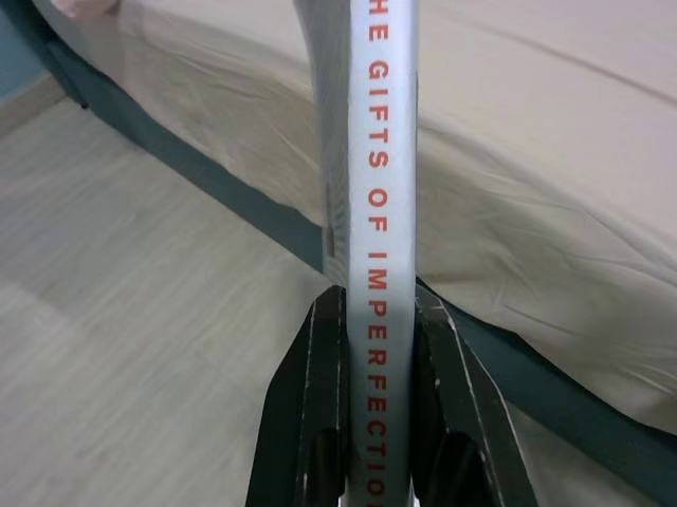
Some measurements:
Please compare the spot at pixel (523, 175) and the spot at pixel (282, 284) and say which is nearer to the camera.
spot at pixel (523, 175)
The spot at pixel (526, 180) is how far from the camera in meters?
0.385
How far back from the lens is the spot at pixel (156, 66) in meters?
0.694
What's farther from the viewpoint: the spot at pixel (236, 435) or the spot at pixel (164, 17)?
spot at pixel (236, 435)
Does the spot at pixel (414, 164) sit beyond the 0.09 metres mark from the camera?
No.
